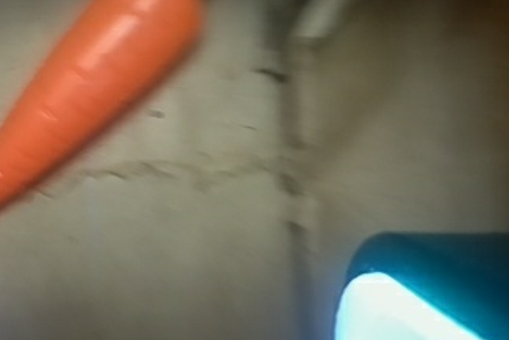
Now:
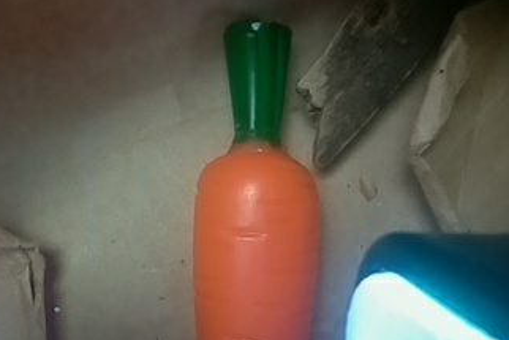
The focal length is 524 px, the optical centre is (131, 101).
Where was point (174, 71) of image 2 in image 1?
out of view
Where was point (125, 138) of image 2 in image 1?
out of view
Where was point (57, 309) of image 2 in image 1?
out of view
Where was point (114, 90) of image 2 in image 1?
out of view
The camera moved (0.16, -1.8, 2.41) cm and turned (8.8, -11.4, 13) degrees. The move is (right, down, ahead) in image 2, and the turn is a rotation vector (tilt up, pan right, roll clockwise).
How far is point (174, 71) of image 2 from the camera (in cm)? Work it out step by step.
In image 1: out of view, so can't triangulate
Depth by eye ~ 14.4 cm
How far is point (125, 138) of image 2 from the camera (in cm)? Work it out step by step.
In image 1: out of view, so can't triangulate
Depth by eye ~ 14.4 cm
